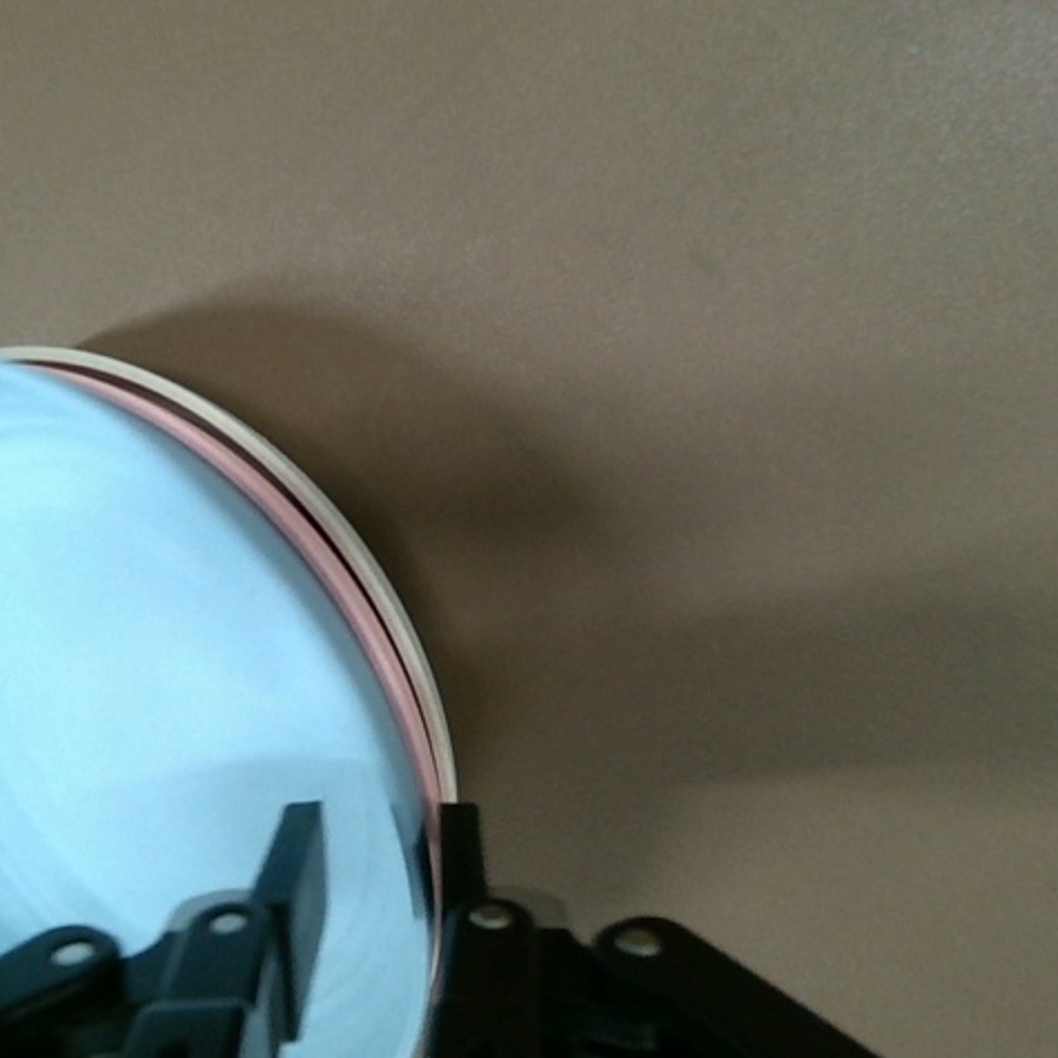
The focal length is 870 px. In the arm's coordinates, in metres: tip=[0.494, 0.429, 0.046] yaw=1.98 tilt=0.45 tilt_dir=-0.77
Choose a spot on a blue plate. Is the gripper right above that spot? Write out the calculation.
Blue plate: at (74, 667)
Where the gripper would land: (461, 746)
Offset right in the picture ≈ -0.094 m
Offset up in the picture ≈ 0.014 m
Picture right, in the arm's axes = (cos(yaw), sin(yaw)) = (cos(1.98), sin(1.98)) = (-0.398, 0.917)
Picture up, in the arm's axes = (-sin(yaw), cos(yaw)) = (-0.917, -0.398)
Move = offset right * picture right + offset up * picture up = -0.094 * (-0.398, 0.917) + 0.014 * (-0.917, -0.398) = (0.025, -0.092) m
Goal = tip + move = (0.494, 0.429) + (0.025, -0.092) = (0.519, 0.337) m
Length of the move = sqrt(0.025^2 + (-0.092)^2) = 0.095 m
Lined up (within 0.02 m)? 0.095 >= 0.02, so no
